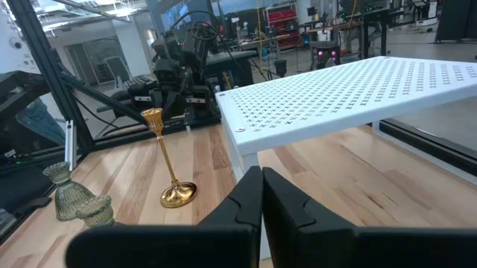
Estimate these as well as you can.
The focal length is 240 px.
### Compute the lateral displacement of the white perforated stand at x=284, y=111 from the center of the fingertips.
Looks like 0.039 m right.

### What move in the gripper's own frame would carry the fingertips to the gold holder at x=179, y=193?
0.113 m left, 0.186 m down and 0.261 m forward in the hand's frame.

### Is the white perforated stand at x=284, y=111 beyond where the jaws end up after a 0.092 m advance along their pointing direction? True or false?
True.

